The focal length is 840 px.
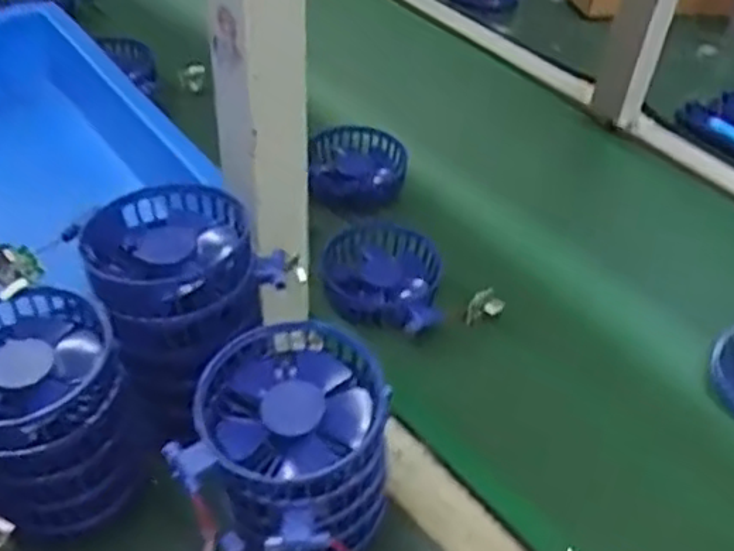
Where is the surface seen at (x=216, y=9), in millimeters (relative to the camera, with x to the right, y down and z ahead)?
(-77, -136, 429)

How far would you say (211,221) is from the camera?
476 millimetres

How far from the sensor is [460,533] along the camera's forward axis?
0.482 metres

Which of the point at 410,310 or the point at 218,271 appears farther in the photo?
the point at 410,310

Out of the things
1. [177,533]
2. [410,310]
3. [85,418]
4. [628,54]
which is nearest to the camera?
[85,418]

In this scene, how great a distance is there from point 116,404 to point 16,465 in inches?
2.11

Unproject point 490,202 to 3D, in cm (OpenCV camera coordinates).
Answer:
(10.8, -6.3, 72.7)

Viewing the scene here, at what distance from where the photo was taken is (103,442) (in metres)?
0.431

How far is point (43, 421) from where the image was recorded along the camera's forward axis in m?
0.397

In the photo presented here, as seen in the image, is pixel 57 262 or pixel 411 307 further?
pixel 411 307

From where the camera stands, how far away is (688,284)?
0.658m

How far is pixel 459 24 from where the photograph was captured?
951 millimetres

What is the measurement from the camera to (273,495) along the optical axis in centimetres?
38.7

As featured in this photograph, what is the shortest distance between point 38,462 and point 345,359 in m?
0.156

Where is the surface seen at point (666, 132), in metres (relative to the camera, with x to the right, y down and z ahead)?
(0.290, -0.139, 0.801)

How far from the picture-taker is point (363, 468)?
0.394m

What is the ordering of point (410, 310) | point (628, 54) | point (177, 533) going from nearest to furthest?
point (177, 533) < point (410, 310) < point (628, 54)

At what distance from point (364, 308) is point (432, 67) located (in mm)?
414

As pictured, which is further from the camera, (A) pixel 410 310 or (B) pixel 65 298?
(A) pixel 410 310

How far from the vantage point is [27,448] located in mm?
398

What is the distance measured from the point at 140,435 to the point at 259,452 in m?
0.092

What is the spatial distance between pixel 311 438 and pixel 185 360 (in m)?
0.095

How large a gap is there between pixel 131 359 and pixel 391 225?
0.275 metres
